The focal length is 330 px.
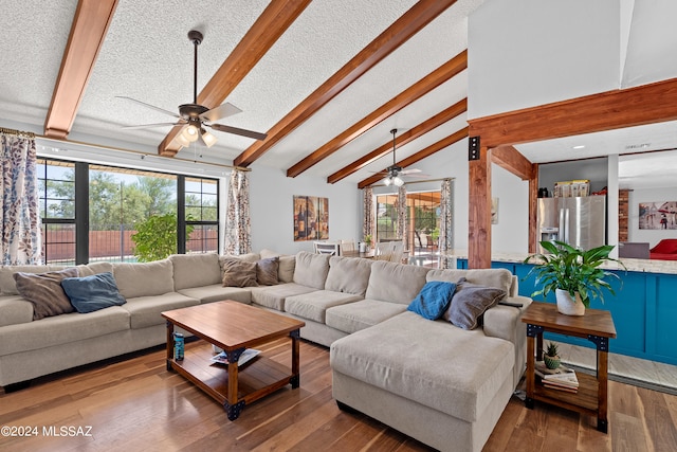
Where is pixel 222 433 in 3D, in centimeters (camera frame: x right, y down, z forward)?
(-71, 128, 201)

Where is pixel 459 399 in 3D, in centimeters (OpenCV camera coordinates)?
(62, 88, 166)

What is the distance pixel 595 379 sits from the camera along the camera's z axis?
242cm

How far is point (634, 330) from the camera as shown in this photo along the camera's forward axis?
305 cm

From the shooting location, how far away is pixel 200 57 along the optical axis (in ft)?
10.8

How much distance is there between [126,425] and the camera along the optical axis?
2078 mm

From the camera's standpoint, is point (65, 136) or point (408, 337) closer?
point (408, 337)

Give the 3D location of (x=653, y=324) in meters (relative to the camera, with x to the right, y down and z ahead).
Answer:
(2.85, 0.89, 2.95)

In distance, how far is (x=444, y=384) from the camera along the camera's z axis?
1714 mm

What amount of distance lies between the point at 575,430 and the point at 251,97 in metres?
4.47

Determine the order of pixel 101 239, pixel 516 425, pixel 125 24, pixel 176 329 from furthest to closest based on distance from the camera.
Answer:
pixel 101 239
pixel 176 329
pixel 125 24
pixel 516 425

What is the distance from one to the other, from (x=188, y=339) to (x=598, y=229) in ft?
18.7

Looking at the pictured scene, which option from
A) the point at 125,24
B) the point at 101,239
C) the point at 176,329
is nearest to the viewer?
the point at 125,24

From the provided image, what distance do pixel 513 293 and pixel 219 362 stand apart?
8.66 feet

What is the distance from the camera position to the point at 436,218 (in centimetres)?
788

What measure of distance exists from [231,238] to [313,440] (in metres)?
4.46

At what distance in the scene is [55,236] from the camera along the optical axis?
14.3 feet

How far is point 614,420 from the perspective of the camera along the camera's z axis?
2129 millimetres

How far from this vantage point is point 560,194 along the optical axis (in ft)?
17.4

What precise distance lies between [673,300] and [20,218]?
6721 millimetres

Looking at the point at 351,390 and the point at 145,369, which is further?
the point at 145,369

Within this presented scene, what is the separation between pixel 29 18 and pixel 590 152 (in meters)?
6.31

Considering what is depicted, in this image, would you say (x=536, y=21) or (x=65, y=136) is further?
(x=65, y=136)
